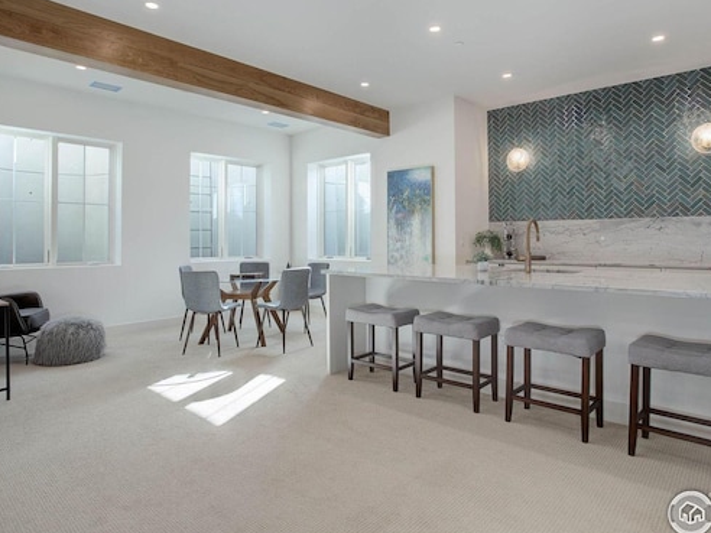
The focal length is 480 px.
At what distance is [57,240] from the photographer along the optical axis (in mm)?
6045

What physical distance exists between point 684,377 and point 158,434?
3.14 metres

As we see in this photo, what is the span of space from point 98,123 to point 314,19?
148 inches

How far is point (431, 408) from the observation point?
333 cm

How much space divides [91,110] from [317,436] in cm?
530

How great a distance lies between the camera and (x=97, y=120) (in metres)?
6.11

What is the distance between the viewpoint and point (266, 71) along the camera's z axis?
4.88 m

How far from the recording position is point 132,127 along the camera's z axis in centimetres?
642

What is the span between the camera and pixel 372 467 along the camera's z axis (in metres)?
2.48

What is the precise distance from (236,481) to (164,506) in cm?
33

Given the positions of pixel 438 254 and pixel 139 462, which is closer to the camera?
pixel 139 462

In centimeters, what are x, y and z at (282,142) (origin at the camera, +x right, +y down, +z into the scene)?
(-124, -214, 822)

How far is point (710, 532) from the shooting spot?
1.85 m

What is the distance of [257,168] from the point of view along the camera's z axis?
815 centimetres

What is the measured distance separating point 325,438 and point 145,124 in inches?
213

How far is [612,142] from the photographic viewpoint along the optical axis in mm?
5045

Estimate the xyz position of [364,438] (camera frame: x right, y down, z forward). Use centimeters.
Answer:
(6, 102, 285)

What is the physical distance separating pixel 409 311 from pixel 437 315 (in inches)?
12.3

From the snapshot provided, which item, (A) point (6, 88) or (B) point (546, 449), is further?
(A) point (6, 88)

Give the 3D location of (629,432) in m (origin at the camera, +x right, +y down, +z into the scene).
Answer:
(1.49, 0.90, 2.52)

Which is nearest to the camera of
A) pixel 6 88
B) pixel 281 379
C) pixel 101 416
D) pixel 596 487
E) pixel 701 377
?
pixel 596 487

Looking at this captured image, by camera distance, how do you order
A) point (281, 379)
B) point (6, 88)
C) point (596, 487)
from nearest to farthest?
point (596, 487), point (281, 379), point (6, 88)

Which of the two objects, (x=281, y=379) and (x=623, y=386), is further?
(x=281, y=379)
